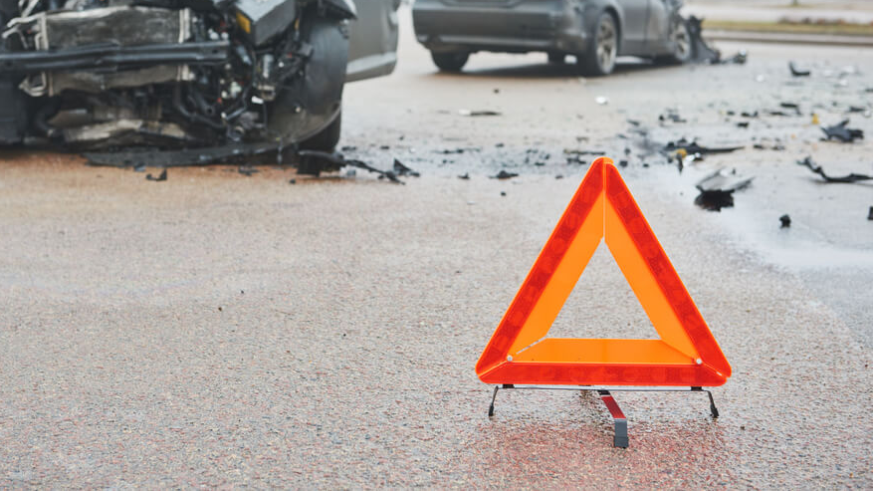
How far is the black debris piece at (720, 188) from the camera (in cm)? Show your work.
Edge pixels: (695, 183), (751, 183)
Physical size: about 29.6 cm
Size in the image = 751 - 695 = 56 px
Focal length: about 1180 px
Distance = focal length * physical size / size in the image = 1180 * 29.6 / 56 = 623.7 cm
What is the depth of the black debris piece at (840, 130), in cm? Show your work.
Edge pixels: (826, 139), (859, 128)
Physical size: about 25.9 cm
Size in the image = sqrt((859 - 826)^2 + (139 - 128)^2) = 35 px
Distance = focal length * physical size / size in the image = 1180 * 25.9 / 35 = 873.2 cm
